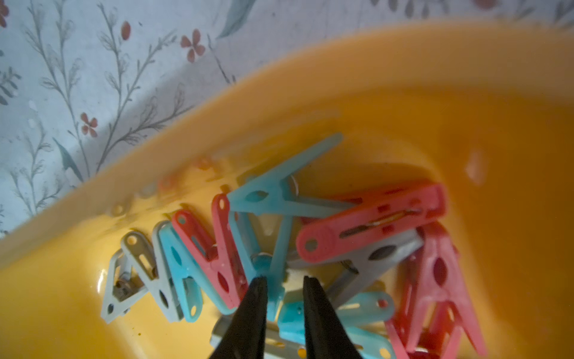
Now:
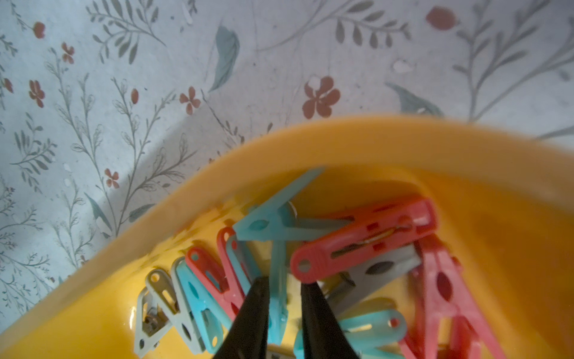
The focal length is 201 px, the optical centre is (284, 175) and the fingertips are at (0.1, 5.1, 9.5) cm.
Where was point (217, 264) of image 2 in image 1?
[205, 232]
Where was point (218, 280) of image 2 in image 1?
[205, 248]
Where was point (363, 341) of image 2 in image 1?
[351, 320]
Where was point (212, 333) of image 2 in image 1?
[192, 302]
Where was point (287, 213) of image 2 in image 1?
[288, 188]
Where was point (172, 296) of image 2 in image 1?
[149, 261]
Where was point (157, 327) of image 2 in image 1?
[130, 292]
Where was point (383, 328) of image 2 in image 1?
[371, 308]
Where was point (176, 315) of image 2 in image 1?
[153, 281]
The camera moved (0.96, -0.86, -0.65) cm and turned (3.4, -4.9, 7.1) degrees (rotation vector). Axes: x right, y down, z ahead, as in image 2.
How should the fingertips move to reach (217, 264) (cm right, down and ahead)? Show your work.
Match in image 1: (205, 232)
Lens distortion: small
Corrected for the turn = (205, 232) rotated by (-3.4, 4.9, -7.1) degrees = (231, 252)
Parallax in x = 231 − 217 = 14 px
Pixels from centre = 231 − 284 = -53 px
Depth = (focal length × move right − pixels from centre × move ahead) ÷ parallax = (201 × 0.96 − (-53) × (-0.65)) ÷ 14 = (192.96 − 34.45) ÷ 14 = 158.51 ÷ 14 = 11.3 cm
Right of the camera ≈ -3.8 cm
Down from the camera ≈ 4.7 cm
From the fingertips = (right, down, depth) − fingertips = (-3.8, 4.7, 11.3) − (0.1, 5.1, 9.5) = (-3.9, -0.4, 1.8) cm
Between the fingers? no
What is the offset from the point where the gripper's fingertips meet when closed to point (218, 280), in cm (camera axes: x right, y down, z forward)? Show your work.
Match in image 1: (205, 248)
Lens distortion: small
Corrected for the turn = (205, 248) rotated by (-3.4, 4.9, -7.1) degrees = (233, 268)
Parallax in x = 233 − 218 = 15 px
Pixels from centre = 233 − 284 = -51 px
Depth = (focal length × move right − pixels from centre × move ahead) ÷ parallax = (201 × 0.96 − (-51) × (-0.65)) ÷ 15 = (192.96 − 33.15) ÷ 15 = 159.81 ÷ 15 = 10.7 cm
Right of the camera ≈ -3.5 cm
Down from the camera ≈ 5.2 cm
From the fingertips = (right, down, depth) − fingertips = (-3.5, 5.2, 10.7) − (0.1, 5.1, 9.5) = (-3.6, 0.1, 1.2) cm
Between the fingers? maybe
